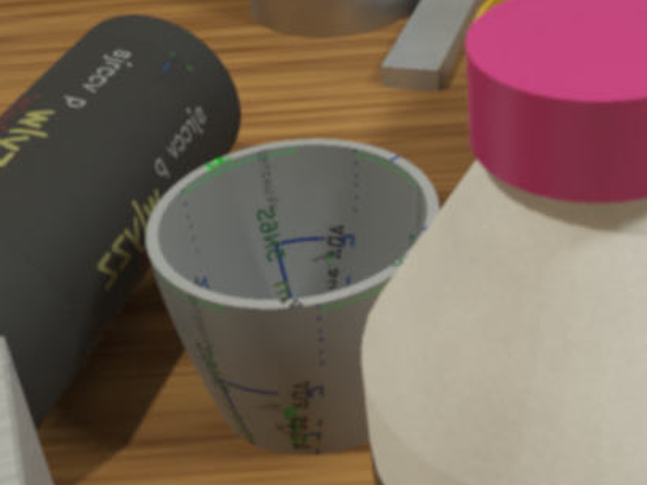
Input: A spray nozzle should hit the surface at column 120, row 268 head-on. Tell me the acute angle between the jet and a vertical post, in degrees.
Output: 90
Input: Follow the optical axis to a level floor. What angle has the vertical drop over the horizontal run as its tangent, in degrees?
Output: 36
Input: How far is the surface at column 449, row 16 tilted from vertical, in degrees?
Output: 90
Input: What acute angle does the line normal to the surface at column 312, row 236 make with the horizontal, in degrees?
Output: 10
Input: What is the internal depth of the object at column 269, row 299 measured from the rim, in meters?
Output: 0.049
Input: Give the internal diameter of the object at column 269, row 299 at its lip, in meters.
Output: 0.065
